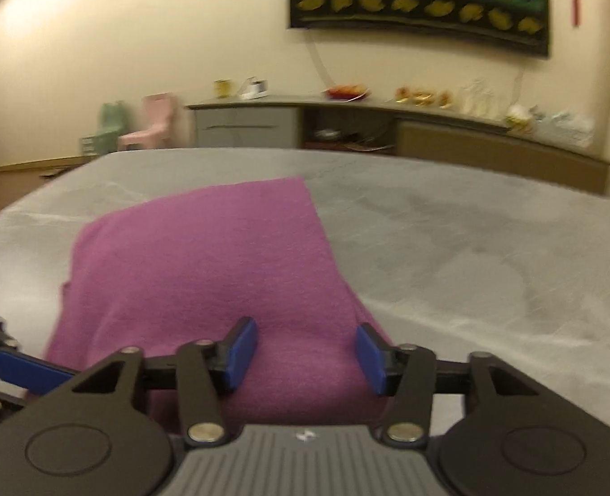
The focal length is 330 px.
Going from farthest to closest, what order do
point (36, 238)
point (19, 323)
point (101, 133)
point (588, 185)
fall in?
point (101, 133) → point (588, 185) → point (36, 238) → point (19, 323)

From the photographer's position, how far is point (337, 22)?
4.888ft

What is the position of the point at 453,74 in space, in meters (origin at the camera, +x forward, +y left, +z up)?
(1.547, -0.814, 0.961)

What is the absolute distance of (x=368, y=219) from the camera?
37.2 centimetres

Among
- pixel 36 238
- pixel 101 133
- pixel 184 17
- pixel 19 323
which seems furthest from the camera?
pixel 101 133

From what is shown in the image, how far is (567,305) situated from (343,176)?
0.360 m

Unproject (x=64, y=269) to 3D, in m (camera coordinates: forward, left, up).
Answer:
(0.290, 0.255, -0.021)

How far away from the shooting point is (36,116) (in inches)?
95.30

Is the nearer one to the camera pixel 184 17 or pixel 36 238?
pixel 36 238

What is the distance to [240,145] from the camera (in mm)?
1724

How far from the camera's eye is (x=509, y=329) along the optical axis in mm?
217

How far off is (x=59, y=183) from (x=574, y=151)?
201.2 cm

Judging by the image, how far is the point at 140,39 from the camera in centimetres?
187.2

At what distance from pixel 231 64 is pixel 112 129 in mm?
1052

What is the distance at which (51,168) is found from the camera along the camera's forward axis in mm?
2580

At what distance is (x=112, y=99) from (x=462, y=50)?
2.479 meters

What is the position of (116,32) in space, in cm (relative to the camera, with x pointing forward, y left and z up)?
(186.9, 143.2, 166.3)

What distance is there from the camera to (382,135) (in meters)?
1.731

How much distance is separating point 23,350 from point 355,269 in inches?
11.63

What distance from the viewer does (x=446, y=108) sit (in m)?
1.593

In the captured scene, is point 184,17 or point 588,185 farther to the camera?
point 184,17

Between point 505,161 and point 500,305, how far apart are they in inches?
56.53

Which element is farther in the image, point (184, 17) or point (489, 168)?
point (184, 17)
